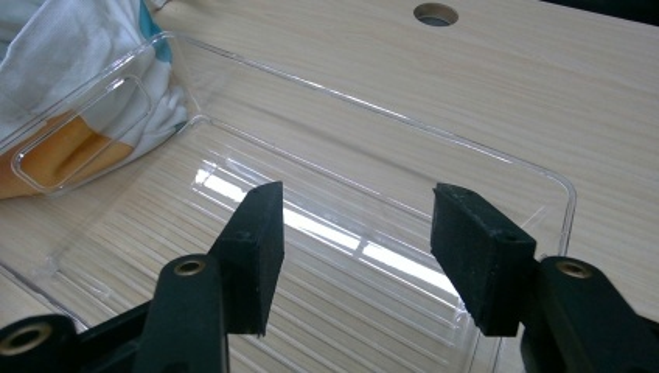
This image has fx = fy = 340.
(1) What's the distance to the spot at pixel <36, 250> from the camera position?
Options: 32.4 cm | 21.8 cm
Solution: 21.8 cm
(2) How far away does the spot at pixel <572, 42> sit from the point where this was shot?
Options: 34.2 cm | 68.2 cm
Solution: 34.2 cm
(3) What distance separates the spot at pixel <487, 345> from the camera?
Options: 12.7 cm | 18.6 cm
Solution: 18.6 cm
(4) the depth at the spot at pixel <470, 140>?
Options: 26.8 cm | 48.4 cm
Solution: 26.8 cm
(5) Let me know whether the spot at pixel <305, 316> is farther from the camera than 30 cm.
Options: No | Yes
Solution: No
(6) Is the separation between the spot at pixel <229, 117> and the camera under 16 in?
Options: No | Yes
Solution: Yes
